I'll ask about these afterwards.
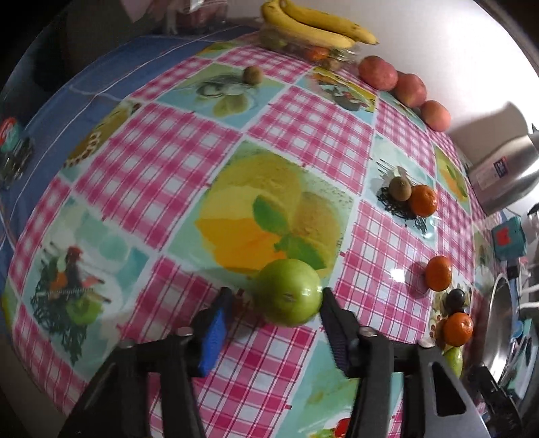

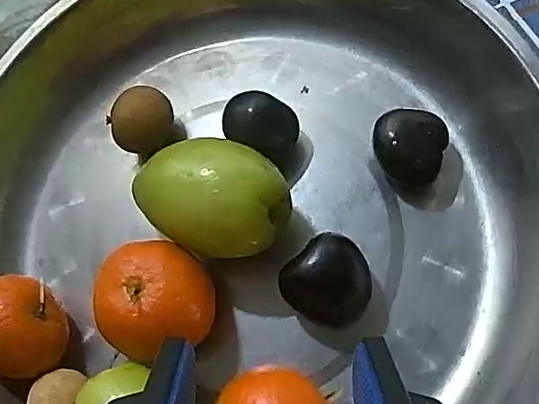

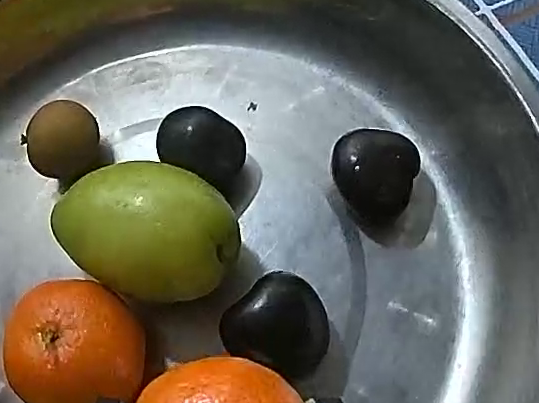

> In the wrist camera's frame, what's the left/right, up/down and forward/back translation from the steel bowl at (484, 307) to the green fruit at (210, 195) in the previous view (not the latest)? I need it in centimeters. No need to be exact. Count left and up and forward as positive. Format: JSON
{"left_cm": 9, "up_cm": 4, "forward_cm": -1}
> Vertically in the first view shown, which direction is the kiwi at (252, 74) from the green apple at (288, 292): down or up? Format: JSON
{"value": "up"}
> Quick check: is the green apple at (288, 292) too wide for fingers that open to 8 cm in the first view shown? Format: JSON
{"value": false}
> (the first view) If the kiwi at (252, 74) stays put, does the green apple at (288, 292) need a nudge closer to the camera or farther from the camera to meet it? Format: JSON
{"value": "farther"}
